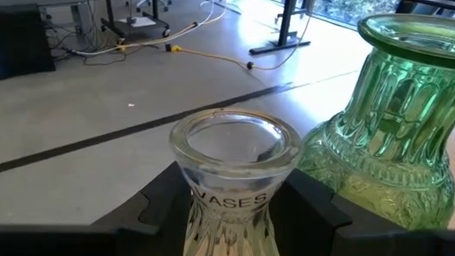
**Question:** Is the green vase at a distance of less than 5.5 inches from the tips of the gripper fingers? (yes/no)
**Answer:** yes

